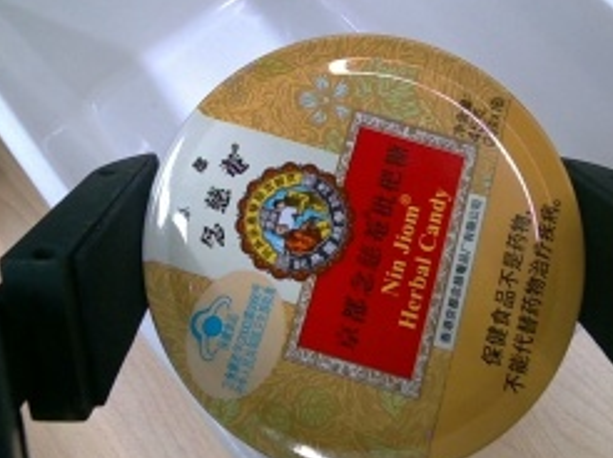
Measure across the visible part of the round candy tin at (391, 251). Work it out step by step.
Actual span ~ 6.8 cm
Edge pixels: (145, 251), (581, 251)
Span in the image = 581 - 145 = 436 px
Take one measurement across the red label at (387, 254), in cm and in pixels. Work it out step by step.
Actual span ~ 3.5 cm
Edge pixels: (356, 362), (420, 142)
Span in the image = sqrt((420 - 356)**2 + (362 - 142)**2) = 229 px
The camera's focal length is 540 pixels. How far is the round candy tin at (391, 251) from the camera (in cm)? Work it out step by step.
Distance = focal length * actual span / span in the image = 540 * 6.8 / 436 = 8.4 cm
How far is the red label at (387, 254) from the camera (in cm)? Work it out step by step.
Distance = focal length * actual span / span in the image = 540 * 3.5 / 229 = 8.3 cm
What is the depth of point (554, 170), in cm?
8.6
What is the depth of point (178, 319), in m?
0.083
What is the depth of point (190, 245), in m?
0.084
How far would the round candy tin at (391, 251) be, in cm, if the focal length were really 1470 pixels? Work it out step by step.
Distance = focal length * actual span / span in the image = 1470 * 6.8 / 436 = 22.9 cm
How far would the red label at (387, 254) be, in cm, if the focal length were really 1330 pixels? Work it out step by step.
Distance = focal length * actual span / span in the image = 1330 * 3.5 / 229 = 20.3 cm
